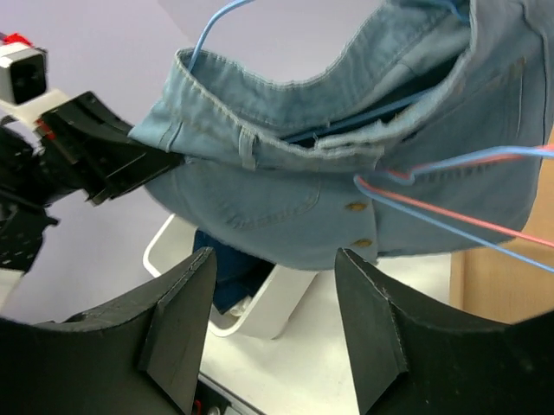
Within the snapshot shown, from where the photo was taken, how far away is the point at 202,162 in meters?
0.326

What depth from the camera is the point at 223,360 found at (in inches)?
28.51

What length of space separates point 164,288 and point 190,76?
0.208 meters

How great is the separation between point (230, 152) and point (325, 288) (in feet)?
1.585

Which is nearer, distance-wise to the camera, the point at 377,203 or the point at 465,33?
the point at 465,33

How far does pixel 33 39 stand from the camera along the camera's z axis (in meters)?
0.661

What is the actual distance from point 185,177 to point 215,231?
0.250 ft

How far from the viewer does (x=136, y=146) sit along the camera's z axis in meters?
0.317

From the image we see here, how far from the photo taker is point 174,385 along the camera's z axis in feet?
0.293

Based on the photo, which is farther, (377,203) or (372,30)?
(377,203)

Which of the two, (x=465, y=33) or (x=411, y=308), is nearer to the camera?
(x=411, y=308)

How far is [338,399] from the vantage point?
57.7cm

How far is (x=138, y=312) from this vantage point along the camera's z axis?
76 mm

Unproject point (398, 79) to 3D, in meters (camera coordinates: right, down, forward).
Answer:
(0.095, -0.098, 0.261)

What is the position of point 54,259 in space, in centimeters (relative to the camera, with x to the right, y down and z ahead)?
(-48.8, 11.8, 74.4)

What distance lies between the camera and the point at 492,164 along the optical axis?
12.30 inches

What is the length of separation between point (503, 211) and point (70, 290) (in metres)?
0.853
